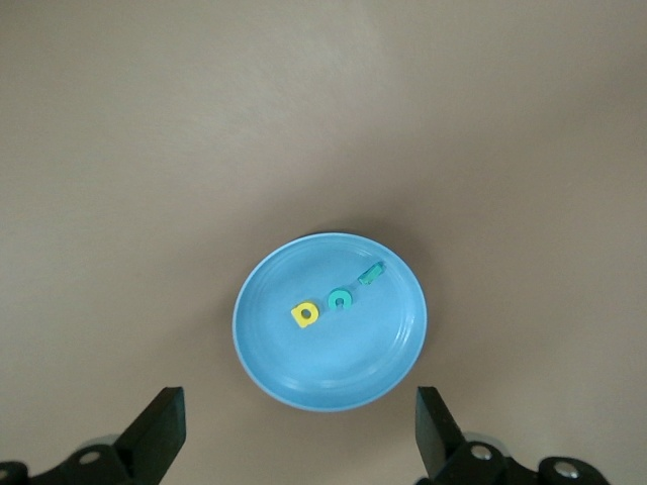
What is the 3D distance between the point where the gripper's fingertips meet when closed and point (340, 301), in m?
0.25

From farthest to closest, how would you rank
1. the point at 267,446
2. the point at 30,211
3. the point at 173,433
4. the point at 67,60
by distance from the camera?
the point at 267,446 > the point at 30,211 > the point at 67,60 > the point at 173,433

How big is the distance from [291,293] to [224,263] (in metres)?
0.07

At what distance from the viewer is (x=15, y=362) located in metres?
0.41

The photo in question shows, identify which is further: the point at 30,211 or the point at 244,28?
the point at 30,211

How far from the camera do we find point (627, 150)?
399mm

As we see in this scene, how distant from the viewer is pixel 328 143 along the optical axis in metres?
0.38

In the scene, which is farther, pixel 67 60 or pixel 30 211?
pixel 30 211

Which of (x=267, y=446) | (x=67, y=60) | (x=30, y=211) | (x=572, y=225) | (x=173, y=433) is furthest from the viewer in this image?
(x=267, y=446)

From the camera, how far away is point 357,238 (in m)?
0.38

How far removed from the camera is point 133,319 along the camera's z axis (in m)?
0.41

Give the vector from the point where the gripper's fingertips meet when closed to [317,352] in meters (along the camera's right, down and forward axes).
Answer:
(0.001, 0.051, 0.259)

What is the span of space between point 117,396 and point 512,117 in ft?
1.66

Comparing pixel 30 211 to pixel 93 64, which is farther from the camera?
pixel 30 211

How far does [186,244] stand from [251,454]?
0.26m

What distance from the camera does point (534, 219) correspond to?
41.1 cm

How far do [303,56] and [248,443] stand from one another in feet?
1.38

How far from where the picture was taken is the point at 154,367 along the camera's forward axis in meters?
0.42

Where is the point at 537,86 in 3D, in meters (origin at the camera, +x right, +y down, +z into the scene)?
(0.204, -0.156, 0.377)

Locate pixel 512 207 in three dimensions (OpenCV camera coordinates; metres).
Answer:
(0.193, -0.041, 0.406)

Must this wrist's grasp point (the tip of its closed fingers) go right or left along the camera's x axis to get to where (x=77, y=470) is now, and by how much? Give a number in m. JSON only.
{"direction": "left", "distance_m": 0.053}

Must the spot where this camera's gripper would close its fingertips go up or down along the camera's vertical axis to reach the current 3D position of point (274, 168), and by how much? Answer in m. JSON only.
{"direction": "up", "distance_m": 0.138}

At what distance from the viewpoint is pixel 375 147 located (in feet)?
1.25

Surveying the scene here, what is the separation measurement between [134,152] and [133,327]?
0.18 m

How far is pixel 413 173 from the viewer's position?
389 millimetres

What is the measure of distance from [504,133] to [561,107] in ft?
0.20

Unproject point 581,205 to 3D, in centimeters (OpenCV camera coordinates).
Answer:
(27.0, -4.4, 41.1)
